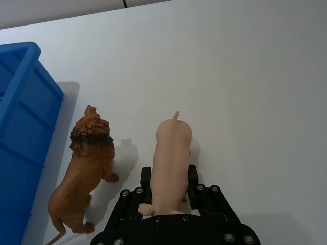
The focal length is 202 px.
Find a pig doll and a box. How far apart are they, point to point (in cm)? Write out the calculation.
Pig doll: pixel (171, 153), depth ≈ 15.8 cm
Box: pixel (20, 51), depth ≈ 21.9 cm
Offset across the image ≈ 19.3 cm
Depth offset = 21.9 - 15.8 = 6.1 cm
Distance = √(offset across the image² + depth offset²) = √(19.3² + 6.1²) = 20.2 cm
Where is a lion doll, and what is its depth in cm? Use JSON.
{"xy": [87, 169], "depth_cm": 15.2}
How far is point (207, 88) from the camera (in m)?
0.244
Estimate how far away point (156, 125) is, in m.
0.225
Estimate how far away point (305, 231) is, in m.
0.154
